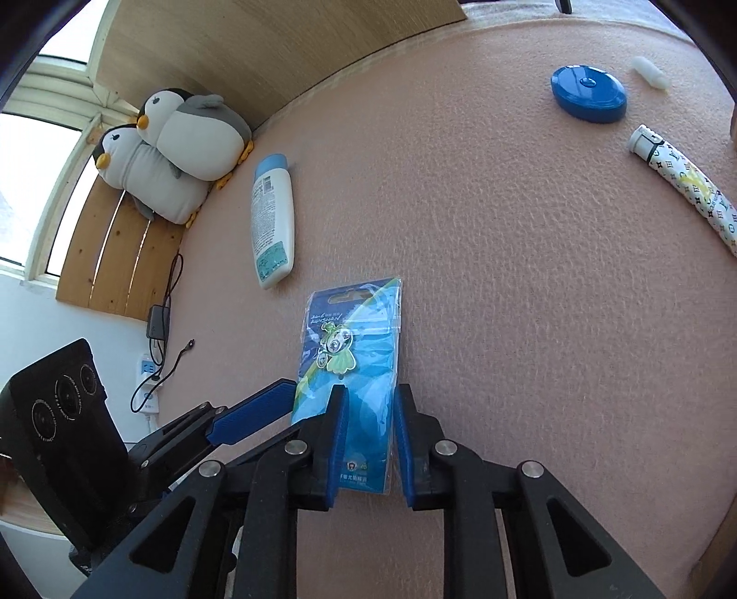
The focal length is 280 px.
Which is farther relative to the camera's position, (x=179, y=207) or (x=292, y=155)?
(x=179, y=207)

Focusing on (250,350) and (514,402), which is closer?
(514,402)

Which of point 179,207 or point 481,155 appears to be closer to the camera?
point 481,155

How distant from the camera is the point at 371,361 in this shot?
0.132m

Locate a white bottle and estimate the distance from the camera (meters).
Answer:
[272, 221], 0.211 meters

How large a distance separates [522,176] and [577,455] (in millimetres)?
135

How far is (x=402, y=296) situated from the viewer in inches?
5.97

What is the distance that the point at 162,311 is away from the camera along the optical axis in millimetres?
422

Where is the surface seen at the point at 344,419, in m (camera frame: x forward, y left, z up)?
(0.105, 0.010, -0.038)

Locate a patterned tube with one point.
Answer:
[686,184]

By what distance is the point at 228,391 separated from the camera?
0.831ft

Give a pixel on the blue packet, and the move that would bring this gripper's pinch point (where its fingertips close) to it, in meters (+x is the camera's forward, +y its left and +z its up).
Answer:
[357, 368], offset (0.004, 0.007, 0.013)

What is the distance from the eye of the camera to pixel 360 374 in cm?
13.2

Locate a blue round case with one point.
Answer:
(589,92)

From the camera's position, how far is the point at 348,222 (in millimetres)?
189

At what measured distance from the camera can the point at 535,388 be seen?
0.103m

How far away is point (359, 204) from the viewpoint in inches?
7.29

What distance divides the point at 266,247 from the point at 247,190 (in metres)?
0.179

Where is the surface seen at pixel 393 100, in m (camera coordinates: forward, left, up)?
(0.190, -0.020, 0.188)

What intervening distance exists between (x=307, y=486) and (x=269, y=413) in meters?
0.089

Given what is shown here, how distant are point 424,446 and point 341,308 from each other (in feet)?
0.285
